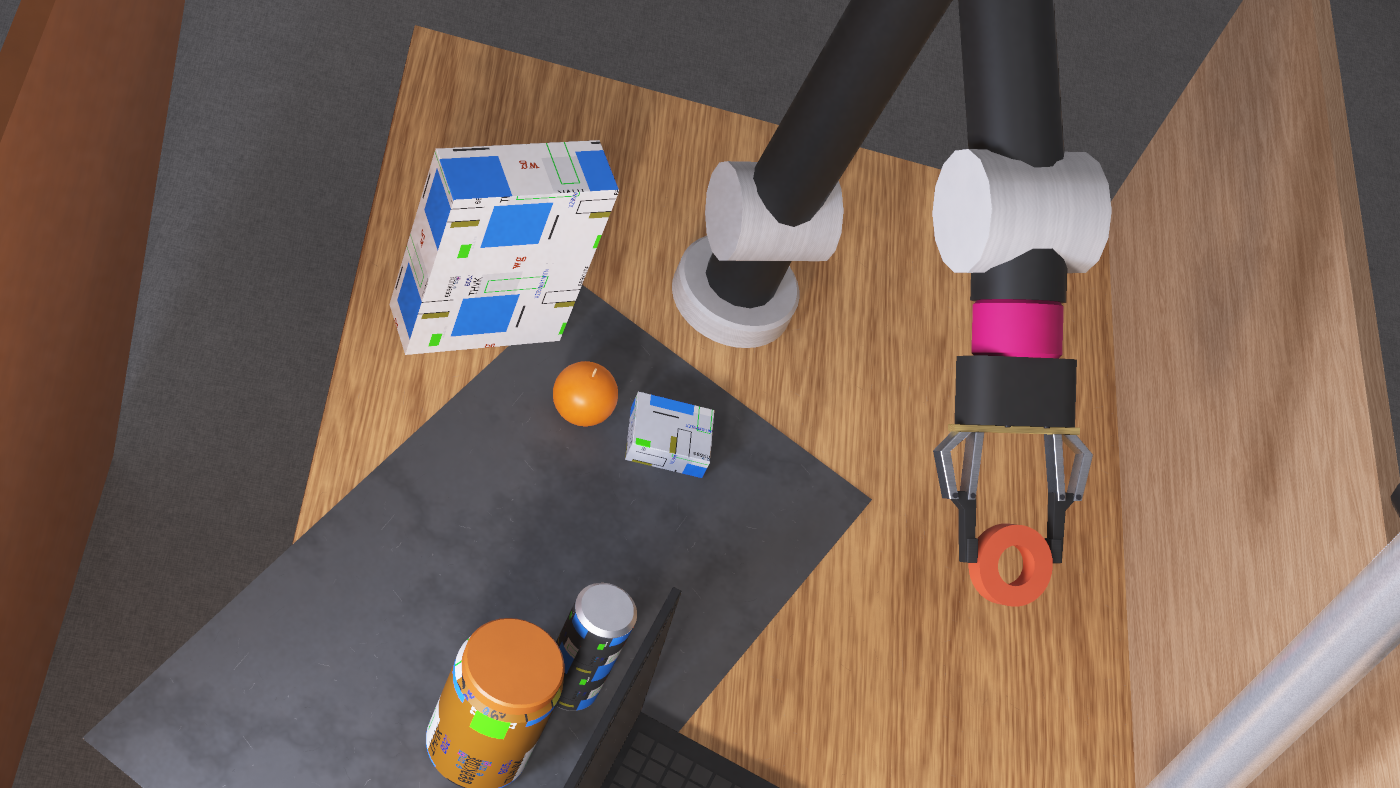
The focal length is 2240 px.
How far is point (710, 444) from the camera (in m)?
2.131
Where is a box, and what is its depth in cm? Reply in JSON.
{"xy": [501, 244], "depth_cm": 202.7}
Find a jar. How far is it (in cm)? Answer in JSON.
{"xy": [495, 704], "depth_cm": 176.5}
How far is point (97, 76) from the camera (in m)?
1.786
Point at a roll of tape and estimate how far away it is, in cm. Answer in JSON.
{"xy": [1031, 571], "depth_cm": 175.5}
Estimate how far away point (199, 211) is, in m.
3.354
